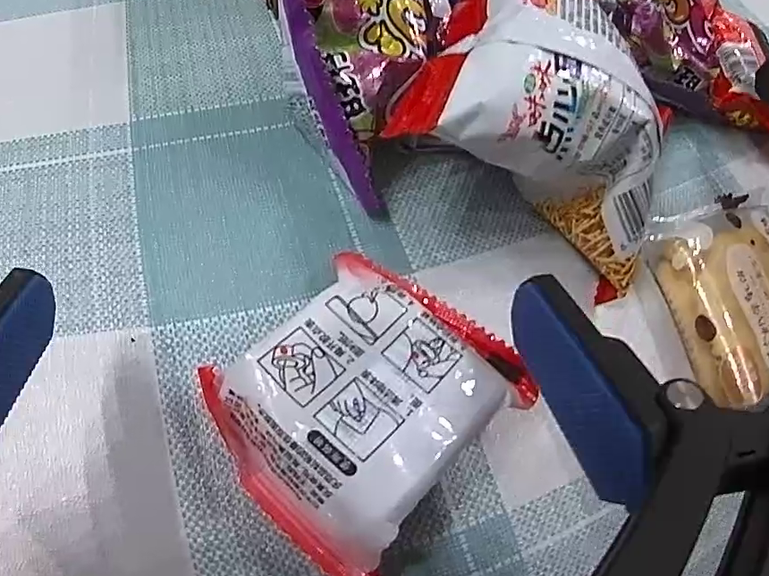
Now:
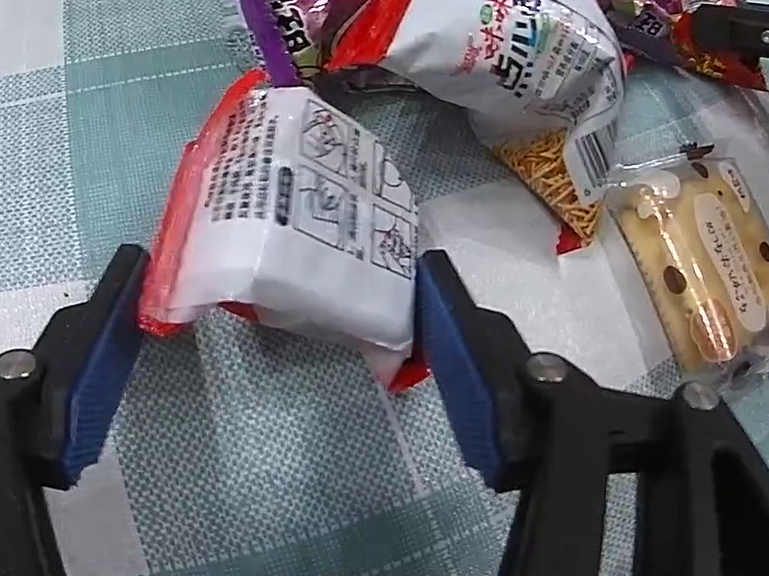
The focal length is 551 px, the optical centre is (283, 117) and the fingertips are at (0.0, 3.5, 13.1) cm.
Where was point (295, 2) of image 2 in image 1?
[352, 70]
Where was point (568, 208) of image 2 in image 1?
[605, 261]
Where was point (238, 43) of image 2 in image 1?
[297, 106]
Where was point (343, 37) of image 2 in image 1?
[397, 103]
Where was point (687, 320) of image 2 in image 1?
[716, 366]
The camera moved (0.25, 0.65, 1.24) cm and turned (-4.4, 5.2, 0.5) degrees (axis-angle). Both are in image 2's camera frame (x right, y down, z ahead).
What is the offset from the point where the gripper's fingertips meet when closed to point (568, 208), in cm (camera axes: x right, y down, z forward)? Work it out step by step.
In image 1: (605, 261)
Lens distortion: too large to triangulate
Depth ≈ 16.4 cm
Right of the camera ≈ 9.5 cm
Down from the camera ≈ 3.0 cm
Offset = (right, down, depth) − fingertips = (9.5, 3.0, 16.4) − (0.0, 3.5, 13.1) = (9.5, -0.5, 3.3) cm
Is that point where the fingertips would close? no
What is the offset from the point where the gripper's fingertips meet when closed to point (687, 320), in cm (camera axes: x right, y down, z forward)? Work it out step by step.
In image 1: (716, 366)
Lens distortion: too large to triangulate
Depth ≈ 14.1 cm
Right of the camera ≈ 13.8 cm
Down from the camera ≈ 6.9 cm
Offset = (right, down, depth) − fingertips = (13.8, 6.9, 14.1) − (0.0, 3.5, 13.1) = (13.8, 3.4, 1.0) cm
Is that point where the fingertips would close? no
